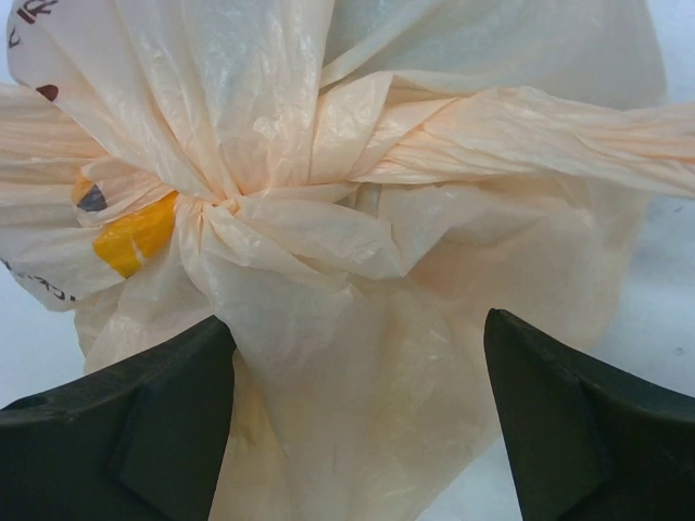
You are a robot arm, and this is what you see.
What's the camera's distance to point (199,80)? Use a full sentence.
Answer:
The z-distance from the camera to point (199,80) is 13.9 centimetres.
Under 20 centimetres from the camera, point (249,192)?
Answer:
Yes.
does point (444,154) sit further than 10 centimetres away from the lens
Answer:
Yes.
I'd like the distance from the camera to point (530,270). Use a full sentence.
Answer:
From the lens, point (530,270) is about 17.5 centimetres away.
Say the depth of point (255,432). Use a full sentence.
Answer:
The camera is separated from point (255,432) by 14.5 centimetres.
